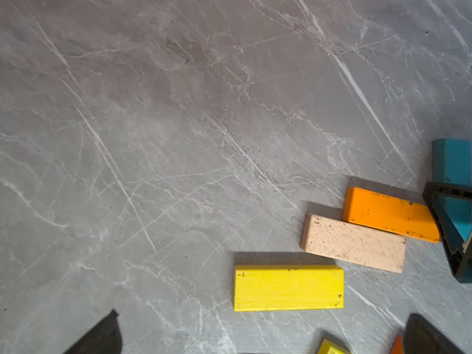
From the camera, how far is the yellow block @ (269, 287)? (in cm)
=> approx. 22.4cm
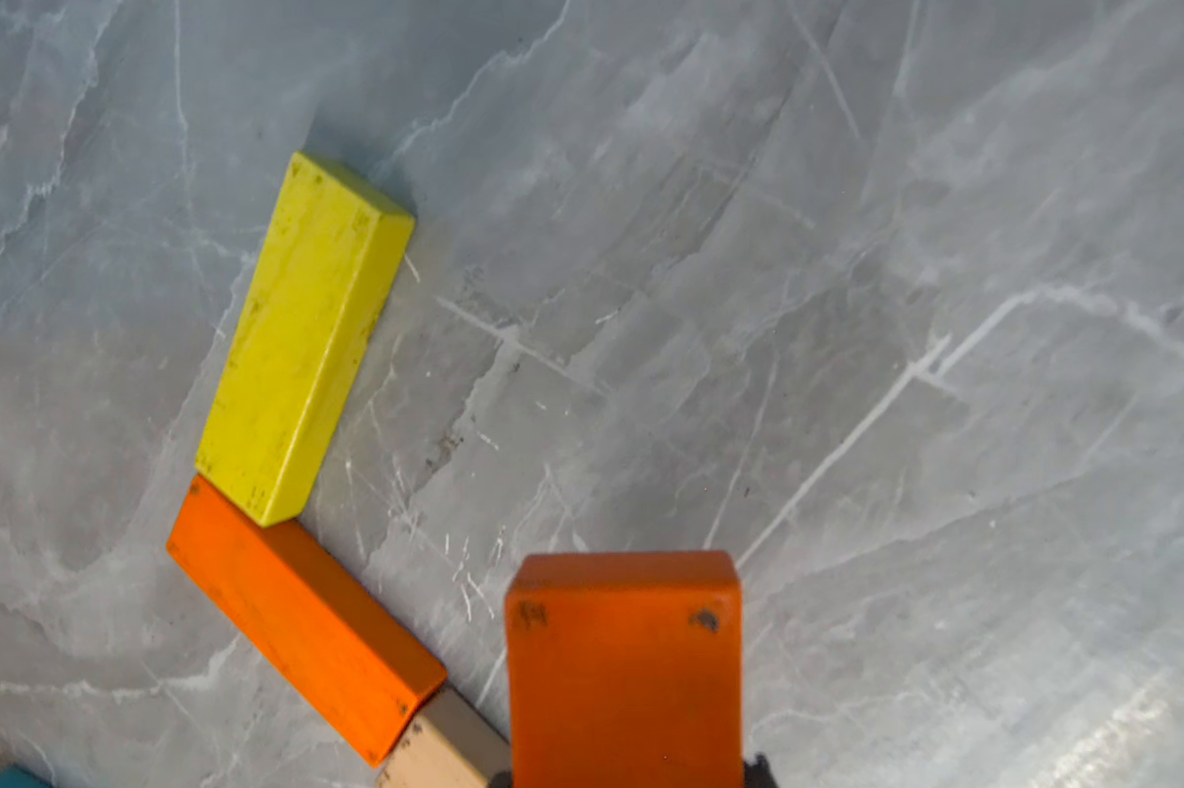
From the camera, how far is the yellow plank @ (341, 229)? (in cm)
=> approx. 15.8cm
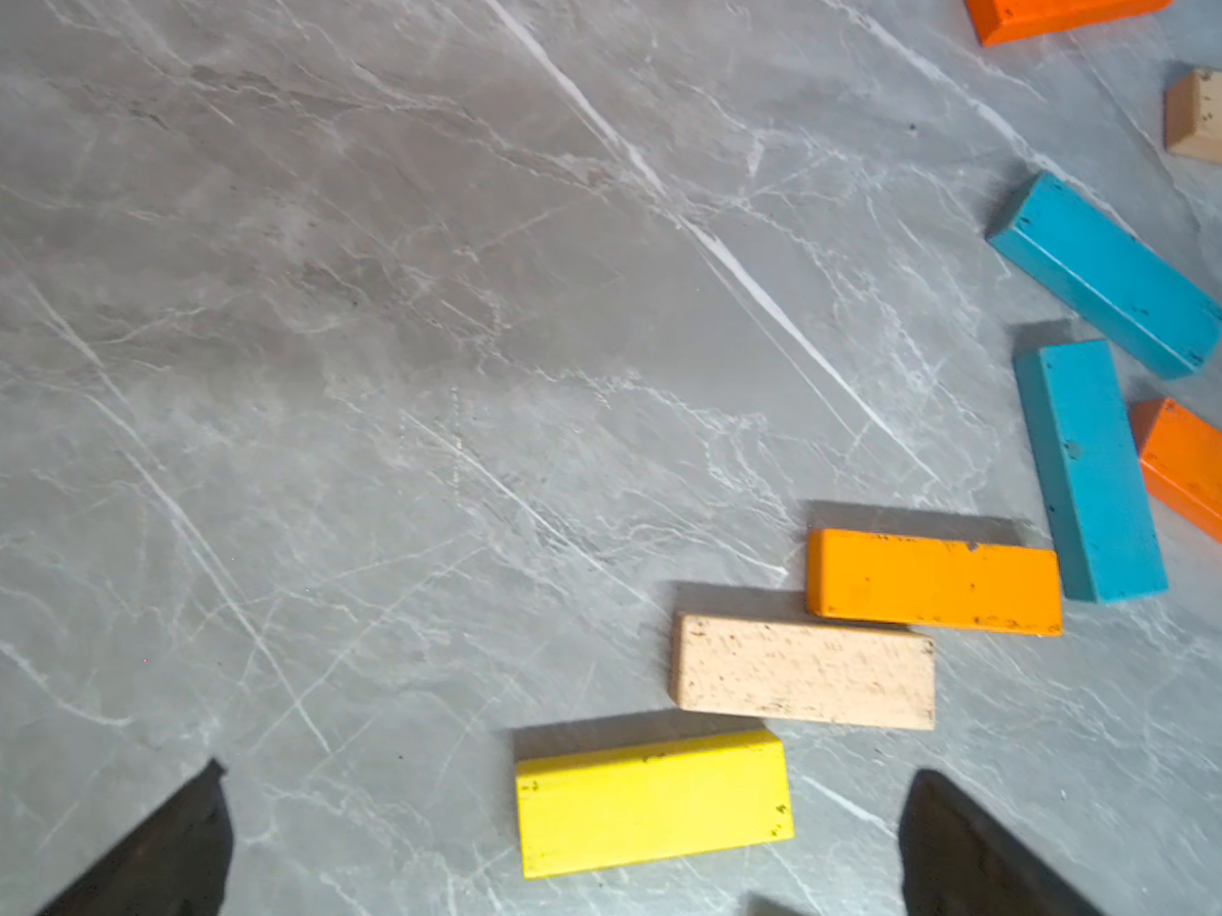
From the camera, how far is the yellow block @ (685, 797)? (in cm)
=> approx. 22.0cm
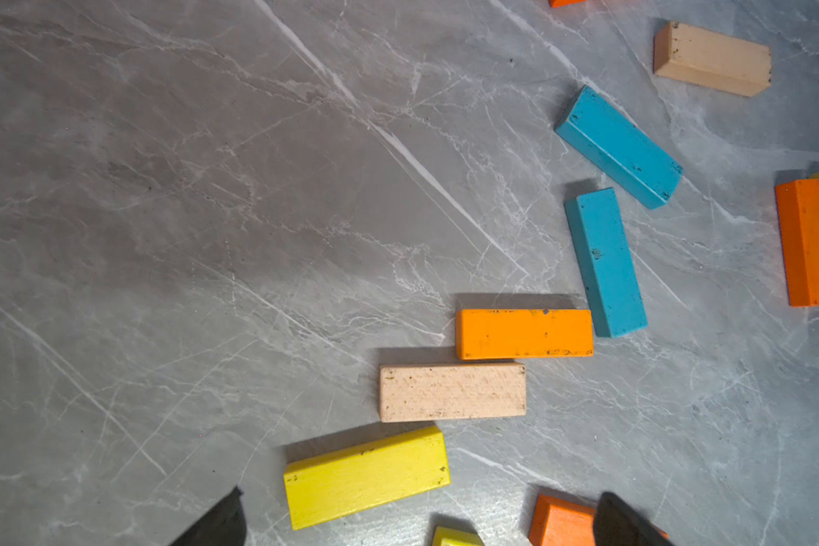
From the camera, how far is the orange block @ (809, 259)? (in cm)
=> approx. 26.6cm
